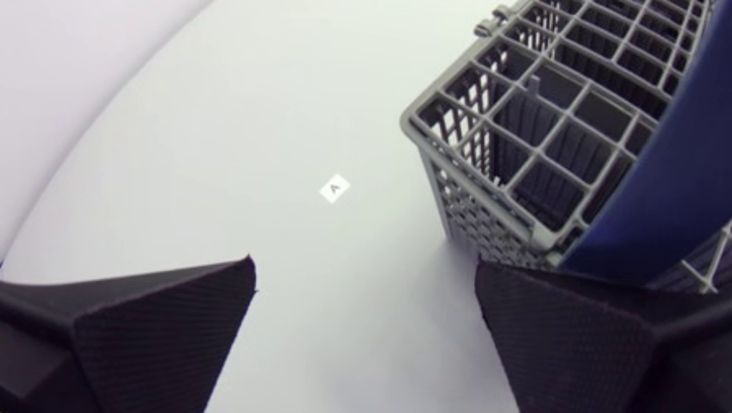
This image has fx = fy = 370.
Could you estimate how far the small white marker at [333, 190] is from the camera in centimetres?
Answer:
25.3 cm
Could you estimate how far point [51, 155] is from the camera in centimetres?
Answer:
38.6 cm
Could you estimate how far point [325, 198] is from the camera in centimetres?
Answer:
25.1 cm
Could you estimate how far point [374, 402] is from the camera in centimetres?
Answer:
19.1 cm
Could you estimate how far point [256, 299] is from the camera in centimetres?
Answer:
23.6 cm
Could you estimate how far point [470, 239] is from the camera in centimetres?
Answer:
19.9 cm
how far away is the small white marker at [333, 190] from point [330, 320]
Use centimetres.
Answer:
8.8 cm
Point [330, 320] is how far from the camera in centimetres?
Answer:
21.7 cm
